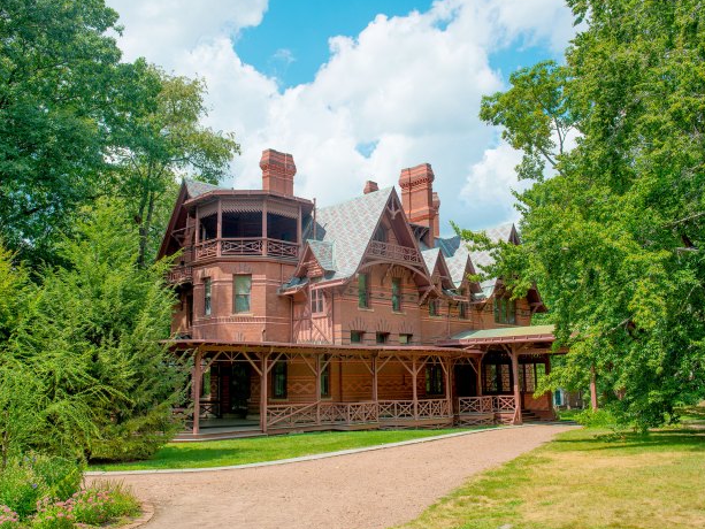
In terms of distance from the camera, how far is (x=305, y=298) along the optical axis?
27.9 metres

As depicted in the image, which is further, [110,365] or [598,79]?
[598,79]

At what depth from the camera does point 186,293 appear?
3138 centimetres

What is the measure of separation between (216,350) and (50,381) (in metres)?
8.66

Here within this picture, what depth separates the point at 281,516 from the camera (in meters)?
9.20

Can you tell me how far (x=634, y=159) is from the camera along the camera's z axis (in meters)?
19.2

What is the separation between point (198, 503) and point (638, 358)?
11.0m

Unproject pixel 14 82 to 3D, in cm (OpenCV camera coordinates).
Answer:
(-1429, -770, 2678)

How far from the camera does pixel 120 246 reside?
52.1 feet

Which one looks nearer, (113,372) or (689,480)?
(689,480)

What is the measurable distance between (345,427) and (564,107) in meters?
16.9

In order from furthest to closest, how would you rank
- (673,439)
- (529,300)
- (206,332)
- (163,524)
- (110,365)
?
1. (529,300)
2. (206,332)
3. (673,439)
4. (110,365)
5. (163,524)

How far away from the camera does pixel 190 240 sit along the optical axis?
3034 cm

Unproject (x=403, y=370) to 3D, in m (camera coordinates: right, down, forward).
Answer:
(2.38, 5.00, 29.83)

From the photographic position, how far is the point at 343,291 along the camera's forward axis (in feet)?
88.7

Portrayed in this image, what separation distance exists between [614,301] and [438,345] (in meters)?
14.9

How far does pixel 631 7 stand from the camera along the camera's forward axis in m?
19.0

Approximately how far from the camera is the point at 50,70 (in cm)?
2814

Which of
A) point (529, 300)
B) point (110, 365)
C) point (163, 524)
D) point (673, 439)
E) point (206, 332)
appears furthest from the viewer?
point (529, 300)

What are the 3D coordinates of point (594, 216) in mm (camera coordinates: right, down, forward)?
(6707, -1325, 17658)

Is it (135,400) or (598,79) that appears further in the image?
(598,79)

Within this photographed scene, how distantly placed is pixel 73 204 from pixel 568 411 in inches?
1191

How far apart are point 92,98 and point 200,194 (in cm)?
679
